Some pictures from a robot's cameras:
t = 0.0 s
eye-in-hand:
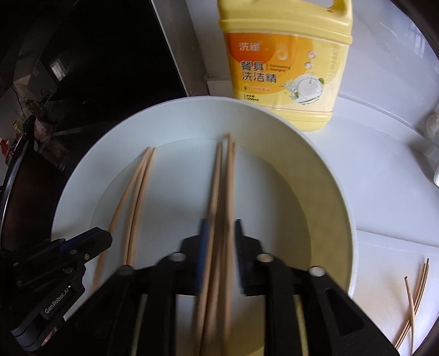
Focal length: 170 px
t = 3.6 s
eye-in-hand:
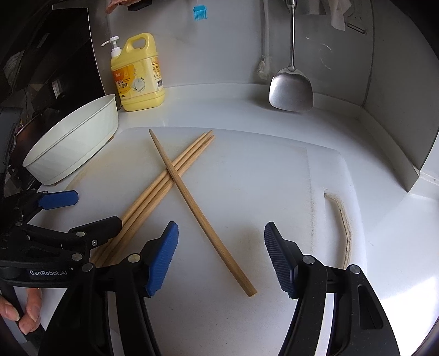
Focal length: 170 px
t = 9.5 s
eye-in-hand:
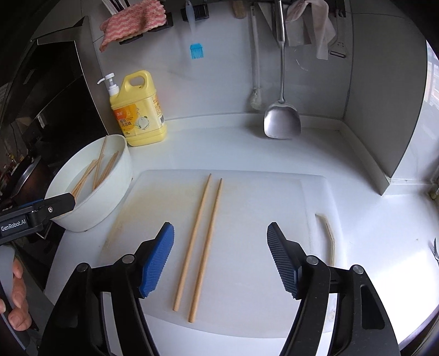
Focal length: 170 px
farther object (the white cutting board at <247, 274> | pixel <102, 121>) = pixel <102, 121>
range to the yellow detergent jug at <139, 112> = 39.6 centimeters
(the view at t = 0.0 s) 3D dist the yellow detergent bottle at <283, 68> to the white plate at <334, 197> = 13.4 centimeters
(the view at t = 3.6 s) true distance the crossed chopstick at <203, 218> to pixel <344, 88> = 45.6 centimeters
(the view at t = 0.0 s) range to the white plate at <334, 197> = 9.5 centimeters
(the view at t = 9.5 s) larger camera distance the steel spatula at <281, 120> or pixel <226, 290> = the steel spatula at <281, 120>
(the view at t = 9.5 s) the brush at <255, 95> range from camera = 40.5 centimeters
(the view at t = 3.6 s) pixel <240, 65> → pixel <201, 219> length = 39.0 centimeters
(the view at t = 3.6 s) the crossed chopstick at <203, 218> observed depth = 13.9 centimeters
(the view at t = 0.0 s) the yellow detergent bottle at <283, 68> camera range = 13.8 centimeters
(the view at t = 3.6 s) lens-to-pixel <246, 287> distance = 9.7 centimeters
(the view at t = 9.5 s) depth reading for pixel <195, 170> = 34.3 centimeters
